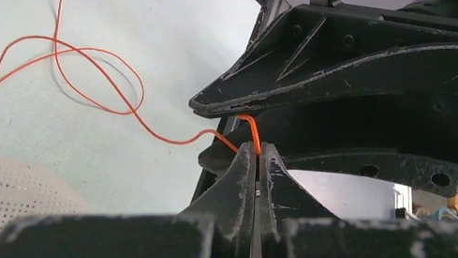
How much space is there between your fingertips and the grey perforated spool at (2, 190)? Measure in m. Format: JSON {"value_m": 0.255}
